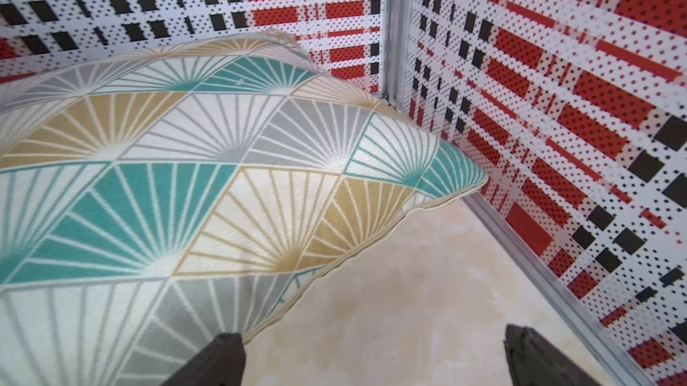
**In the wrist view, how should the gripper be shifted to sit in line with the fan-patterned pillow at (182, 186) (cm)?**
left by 12.3 cm / up by 0.8 cm

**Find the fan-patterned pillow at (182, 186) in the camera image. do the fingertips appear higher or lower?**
lower

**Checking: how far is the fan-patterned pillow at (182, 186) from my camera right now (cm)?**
approx. 18.3 cm

